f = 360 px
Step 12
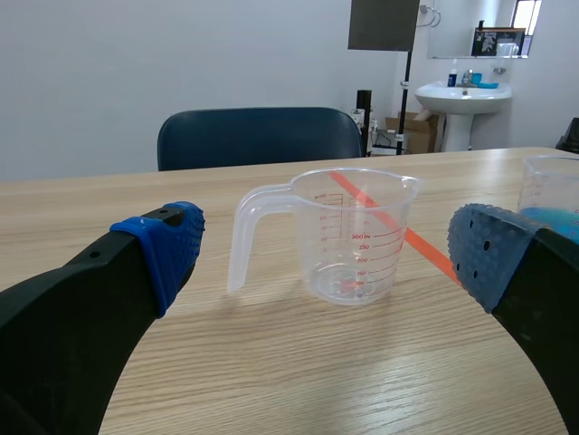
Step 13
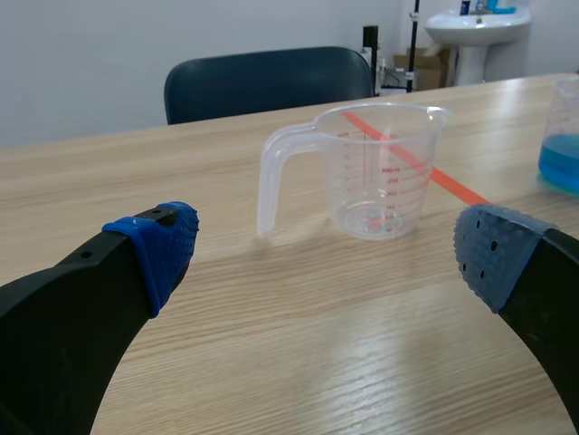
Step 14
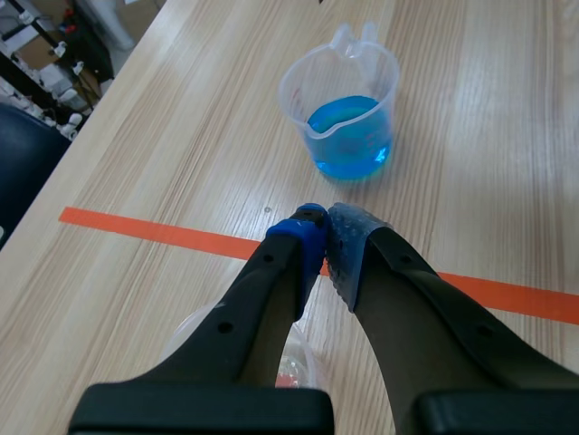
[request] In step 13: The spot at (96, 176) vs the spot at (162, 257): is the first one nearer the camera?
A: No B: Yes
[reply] A: No
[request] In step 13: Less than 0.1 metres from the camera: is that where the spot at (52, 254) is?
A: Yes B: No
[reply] B: No
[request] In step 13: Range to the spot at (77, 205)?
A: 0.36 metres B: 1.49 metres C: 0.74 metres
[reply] A: 0.36 metres
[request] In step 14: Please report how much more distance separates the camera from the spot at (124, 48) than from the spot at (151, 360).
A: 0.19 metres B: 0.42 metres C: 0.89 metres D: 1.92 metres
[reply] D: 1.92 metres
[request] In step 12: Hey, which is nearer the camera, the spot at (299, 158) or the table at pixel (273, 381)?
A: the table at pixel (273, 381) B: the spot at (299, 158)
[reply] A: the table at pixel (273, 381)
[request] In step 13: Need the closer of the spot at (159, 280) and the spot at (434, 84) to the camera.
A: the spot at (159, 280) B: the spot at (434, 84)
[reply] A: the spot at (159, 280)
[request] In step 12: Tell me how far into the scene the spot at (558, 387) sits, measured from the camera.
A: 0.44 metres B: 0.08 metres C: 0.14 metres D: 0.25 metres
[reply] B: 0.08 metres
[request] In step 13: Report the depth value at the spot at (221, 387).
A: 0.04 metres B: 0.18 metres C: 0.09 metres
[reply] B: 0.18 metres
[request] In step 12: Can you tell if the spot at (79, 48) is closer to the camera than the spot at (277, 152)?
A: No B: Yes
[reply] A: No
